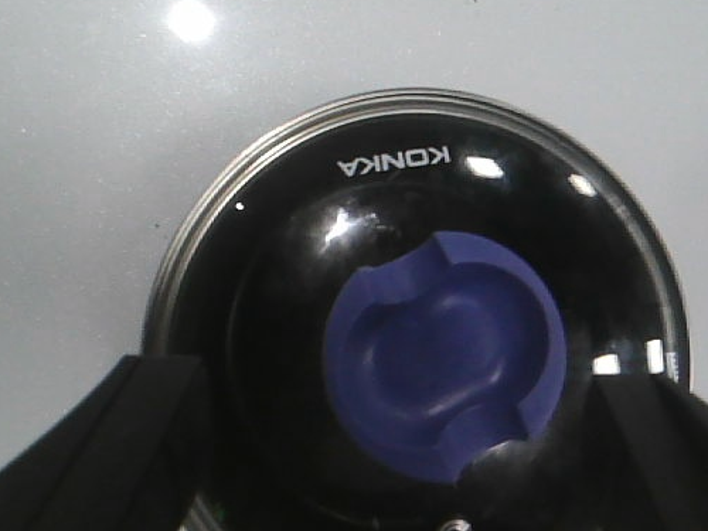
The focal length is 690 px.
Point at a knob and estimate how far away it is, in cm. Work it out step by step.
Pixel: (443, 354)
Opposite edges: (335, 411), (555, 301)
Size in pixels = sqrt((555 - 335)**2 + (411 - 301)**2) = 246 px
Actual size ~ 6.1 cm
Depth = focal length * actual size / size in pixels = 690 * 6.1 / 246 = 17.1 cm
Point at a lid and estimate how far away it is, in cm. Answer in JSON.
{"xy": [408, 172], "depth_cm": 21.7}
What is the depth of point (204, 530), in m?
0.208
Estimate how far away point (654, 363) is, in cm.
21.9
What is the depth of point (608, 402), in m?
0.099
